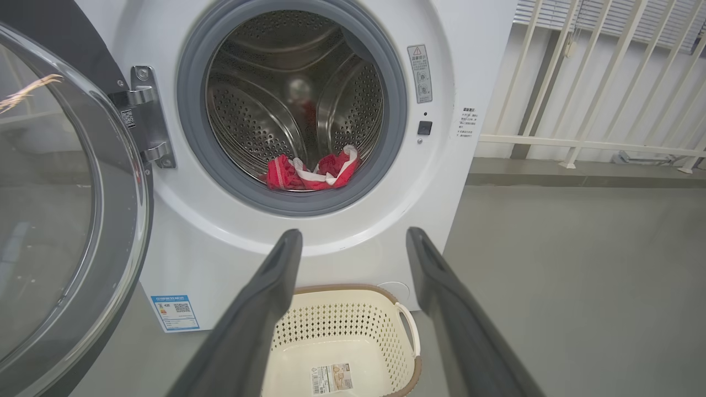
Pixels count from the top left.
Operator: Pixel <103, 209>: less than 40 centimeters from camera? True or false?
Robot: true
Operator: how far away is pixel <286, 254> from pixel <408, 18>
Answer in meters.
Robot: 0.404 meters
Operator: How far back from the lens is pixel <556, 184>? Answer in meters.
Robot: 1.546 meters
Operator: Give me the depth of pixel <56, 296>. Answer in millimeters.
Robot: 257 millimeters
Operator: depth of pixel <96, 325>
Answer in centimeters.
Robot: 23.5 centimeters
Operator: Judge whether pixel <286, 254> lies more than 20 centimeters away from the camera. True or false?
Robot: false
